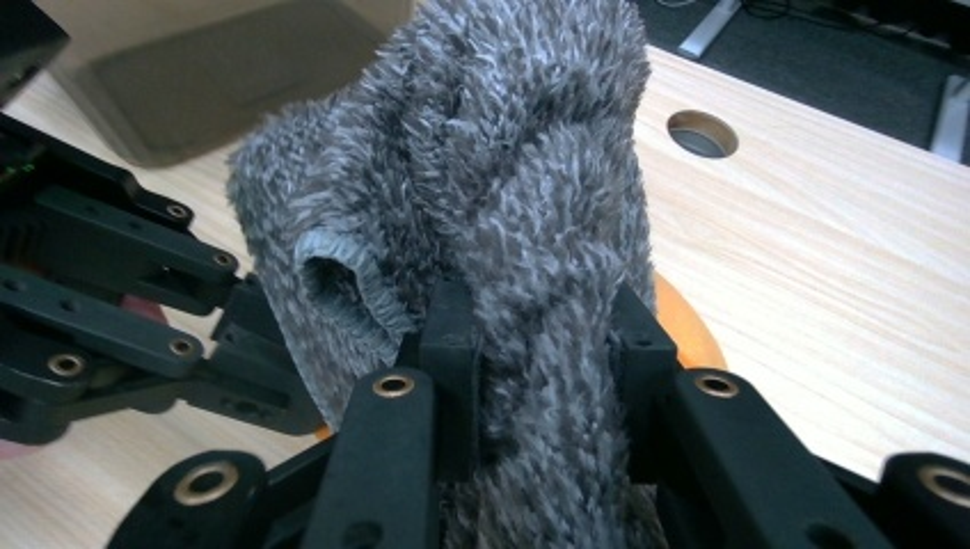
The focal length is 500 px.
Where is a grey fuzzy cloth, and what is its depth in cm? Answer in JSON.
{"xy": [456, 168], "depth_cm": 8.6}
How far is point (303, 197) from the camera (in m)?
0.089
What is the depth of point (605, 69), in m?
0.090
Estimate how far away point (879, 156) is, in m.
0.349
